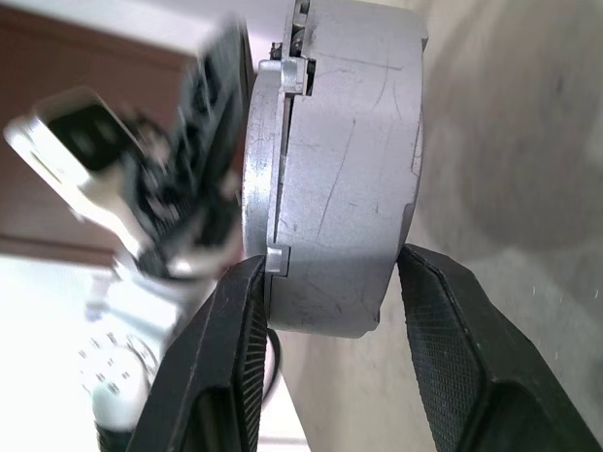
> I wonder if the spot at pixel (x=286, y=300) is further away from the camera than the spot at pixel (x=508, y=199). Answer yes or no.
no
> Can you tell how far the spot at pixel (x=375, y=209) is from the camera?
8.5 cm
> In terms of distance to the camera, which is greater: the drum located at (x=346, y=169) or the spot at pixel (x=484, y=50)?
the spot at pixel (x=484, y=50)
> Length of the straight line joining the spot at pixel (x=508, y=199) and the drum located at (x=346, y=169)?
7.5 cm
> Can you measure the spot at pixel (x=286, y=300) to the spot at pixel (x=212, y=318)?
2.8 cm
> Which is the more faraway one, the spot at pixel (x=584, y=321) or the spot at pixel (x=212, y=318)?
the spot at pixel (x=584, y=321)
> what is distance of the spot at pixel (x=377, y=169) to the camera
8.4 cm
